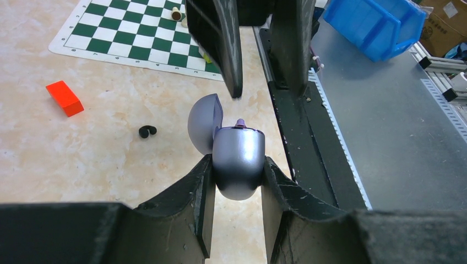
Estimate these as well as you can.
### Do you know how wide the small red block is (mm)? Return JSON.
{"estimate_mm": 25}

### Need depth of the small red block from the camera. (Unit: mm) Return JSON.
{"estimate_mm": 352}

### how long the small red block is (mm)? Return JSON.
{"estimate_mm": 55}

